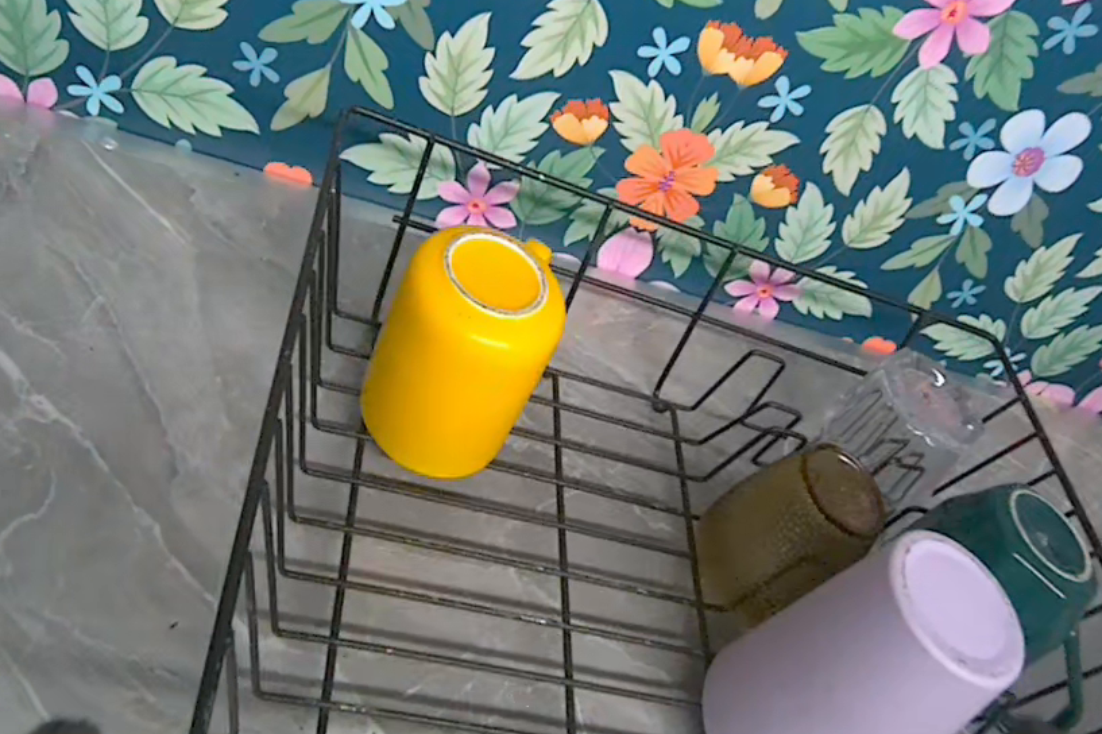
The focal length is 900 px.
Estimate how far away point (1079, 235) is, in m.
0.724
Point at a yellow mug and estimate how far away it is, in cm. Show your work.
Location: (470, 333)
Opposite edges: (403, 467), (517, 240)
Size in the image = sqrt((517 - 403)**2 + (467 - 240)**2) = 254 px
Actual size ~ 12.3 cm
Distance = focal length * actual size / size in the image = 900 * 12.3 / 254 = 43.6 cm
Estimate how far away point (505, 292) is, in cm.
42.7
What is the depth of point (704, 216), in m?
0.683
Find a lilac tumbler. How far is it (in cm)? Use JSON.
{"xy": [874, 665], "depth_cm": 34.8}
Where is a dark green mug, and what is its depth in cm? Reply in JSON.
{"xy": [1009, 525], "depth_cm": 42.8}
